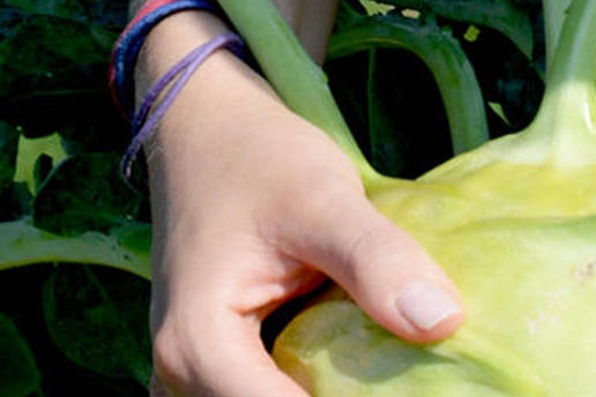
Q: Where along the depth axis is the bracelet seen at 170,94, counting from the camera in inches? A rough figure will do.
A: 27
